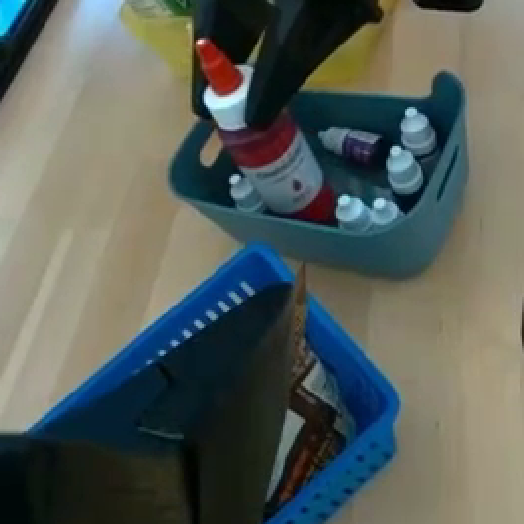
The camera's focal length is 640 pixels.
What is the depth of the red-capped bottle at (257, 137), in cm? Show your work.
Physical span: about 3.2 cm
Endpoints: (231, 157), (287, 116)
Span in the image = sqrt((287 - 231)^2 + (157 - 116)^2) = 69 px
Distance = focal length * physical span / span in the image = 640 * 3.2 / 69 = 29.7 cm
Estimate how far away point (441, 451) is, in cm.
27.6
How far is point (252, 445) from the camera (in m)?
0.08
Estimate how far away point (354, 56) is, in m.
0.44
